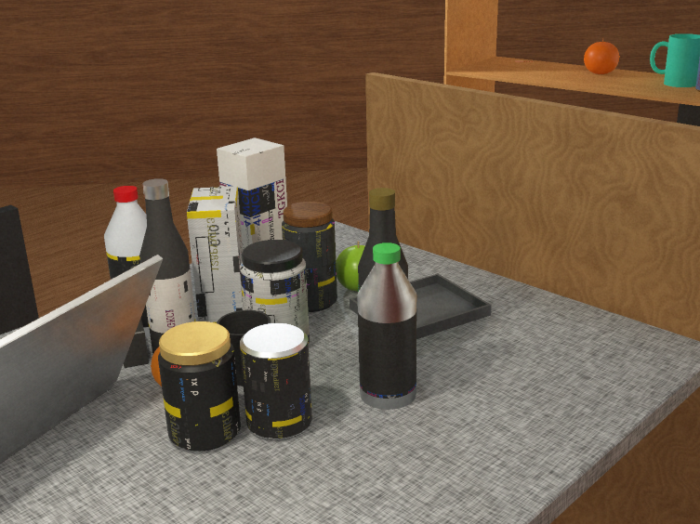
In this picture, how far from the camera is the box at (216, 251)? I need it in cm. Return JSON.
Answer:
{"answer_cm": 116.1}
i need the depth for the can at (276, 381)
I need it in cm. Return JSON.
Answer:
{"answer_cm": 91.6}
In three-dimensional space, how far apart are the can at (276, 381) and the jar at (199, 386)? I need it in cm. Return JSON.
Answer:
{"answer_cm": 8.1}
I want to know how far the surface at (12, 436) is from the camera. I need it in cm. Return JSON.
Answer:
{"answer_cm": 90.9}
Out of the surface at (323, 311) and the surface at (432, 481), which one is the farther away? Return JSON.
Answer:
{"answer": "surface at (323, 311)"}
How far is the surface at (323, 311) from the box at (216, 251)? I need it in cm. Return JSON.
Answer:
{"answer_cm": 18.0}
